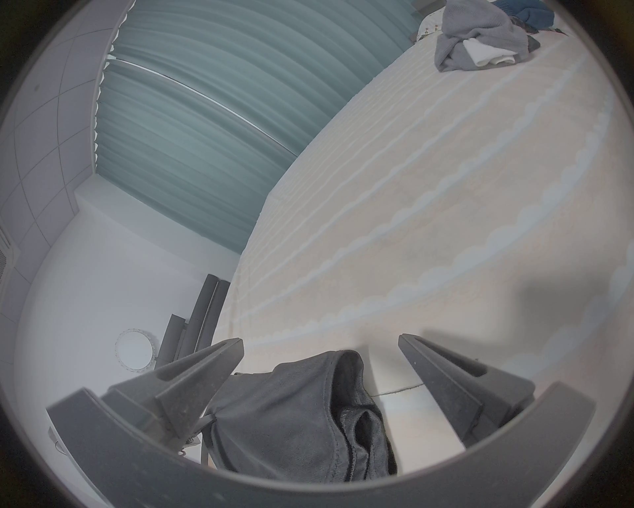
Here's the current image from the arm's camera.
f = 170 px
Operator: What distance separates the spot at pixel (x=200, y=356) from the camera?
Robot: 2.5 inches
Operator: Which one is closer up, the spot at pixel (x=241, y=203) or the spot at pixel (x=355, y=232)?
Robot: the spot at pixel (x=355, y=232)
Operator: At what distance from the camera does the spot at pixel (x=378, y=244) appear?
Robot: 6.8 inches
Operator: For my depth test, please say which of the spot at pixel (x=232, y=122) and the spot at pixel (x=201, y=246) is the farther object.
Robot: the spot at pixel (x=201, y=246)
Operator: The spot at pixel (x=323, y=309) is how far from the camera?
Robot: 7.6 inches
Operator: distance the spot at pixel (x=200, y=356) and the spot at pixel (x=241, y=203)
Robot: 76.2 inches
